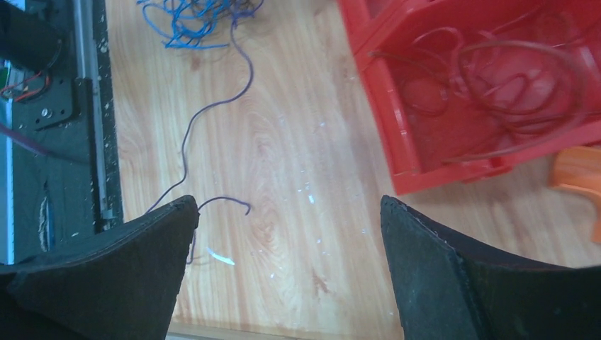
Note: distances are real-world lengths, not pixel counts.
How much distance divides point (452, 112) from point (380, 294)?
164mm

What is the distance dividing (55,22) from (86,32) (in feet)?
0.134

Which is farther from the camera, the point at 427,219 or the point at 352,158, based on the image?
the point at 352,158

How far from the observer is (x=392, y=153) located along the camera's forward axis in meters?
0.233

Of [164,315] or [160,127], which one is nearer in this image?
[164,315]

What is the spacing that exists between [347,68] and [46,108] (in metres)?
0.371

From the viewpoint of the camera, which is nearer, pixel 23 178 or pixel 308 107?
pixel 308 107

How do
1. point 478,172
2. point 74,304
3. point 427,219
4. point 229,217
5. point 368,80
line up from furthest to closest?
point 229,217, point 368,80, point 478,172, point 427,219, point 74,304

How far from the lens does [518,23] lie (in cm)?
23.6

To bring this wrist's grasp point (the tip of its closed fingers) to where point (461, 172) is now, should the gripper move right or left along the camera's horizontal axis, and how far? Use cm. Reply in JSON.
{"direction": "right", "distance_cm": 10.4}

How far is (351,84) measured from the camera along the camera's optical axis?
0.284m

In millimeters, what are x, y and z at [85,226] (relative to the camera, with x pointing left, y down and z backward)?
(242, 66, -344)

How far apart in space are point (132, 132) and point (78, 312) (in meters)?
0.317

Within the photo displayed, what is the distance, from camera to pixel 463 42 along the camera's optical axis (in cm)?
23.9

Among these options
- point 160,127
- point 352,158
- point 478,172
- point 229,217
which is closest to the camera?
point 478,172

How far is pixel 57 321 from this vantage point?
6.6 centimetres

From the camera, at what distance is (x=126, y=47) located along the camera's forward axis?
36.7 cm

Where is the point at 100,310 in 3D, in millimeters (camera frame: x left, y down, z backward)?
(52, 37, -79)

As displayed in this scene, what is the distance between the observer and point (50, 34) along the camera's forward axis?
367 millimetres

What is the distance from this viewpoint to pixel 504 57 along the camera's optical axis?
0.813ft

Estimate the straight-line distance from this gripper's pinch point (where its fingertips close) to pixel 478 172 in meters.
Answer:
0.116

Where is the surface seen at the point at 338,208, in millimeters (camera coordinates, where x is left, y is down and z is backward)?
(-37, 36, -272)

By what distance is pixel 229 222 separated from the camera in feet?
0.979

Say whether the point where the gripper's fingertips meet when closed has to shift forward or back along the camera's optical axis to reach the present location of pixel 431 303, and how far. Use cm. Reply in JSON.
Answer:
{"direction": "back", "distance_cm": 5.9}

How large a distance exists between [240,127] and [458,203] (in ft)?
0.694

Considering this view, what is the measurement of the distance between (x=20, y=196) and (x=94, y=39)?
219mm

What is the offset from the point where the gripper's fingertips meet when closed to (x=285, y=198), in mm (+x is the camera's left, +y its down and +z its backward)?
(5, 11, -137)
